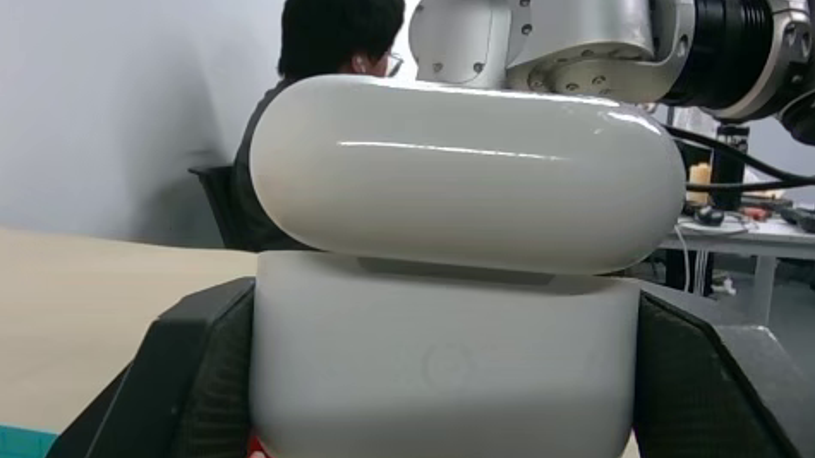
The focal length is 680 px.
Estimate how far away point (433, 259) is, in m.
0.082
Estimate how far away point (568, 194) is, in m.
0.077
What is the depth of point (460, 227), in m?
0.079
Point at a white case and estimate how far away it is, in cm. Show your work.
Pixel: (441, 376)
Edge pixels: (251, 367), (634, 399)
Size in pixels = sqrt((634 - 251)^2 + (399 - 367)^2) = 384 px
Real size: about 4.9 cm
Distance = focal length * real size / size in pixels = 680 * 4.9 / 384 = 8.7 cm
